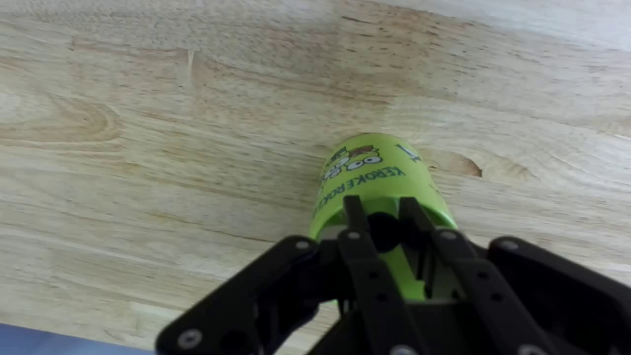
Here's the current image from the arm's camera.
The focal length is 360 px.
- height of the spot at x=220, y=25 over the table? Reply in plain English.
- The spot at x=220, y=25 is 0.0 cm above the table.
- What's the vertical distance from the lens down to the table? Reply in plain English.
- The lens's height over the table is 25.3 cm.
